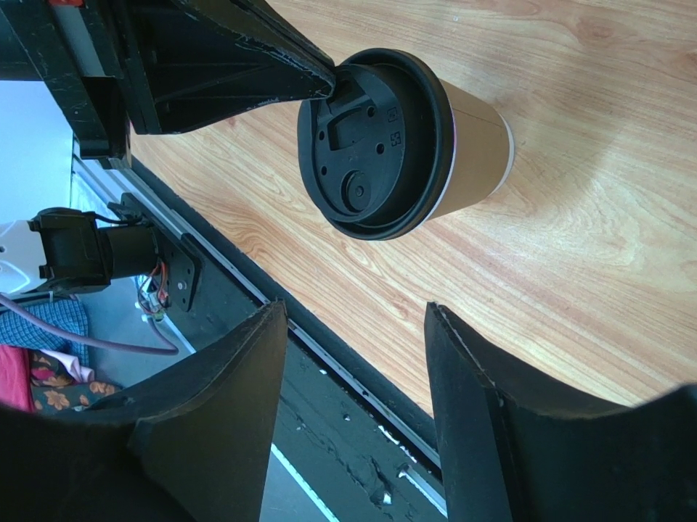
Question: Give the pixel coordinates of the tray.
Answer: No tray in view

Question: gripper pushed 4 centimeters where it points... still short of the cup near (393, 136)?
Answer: Yes

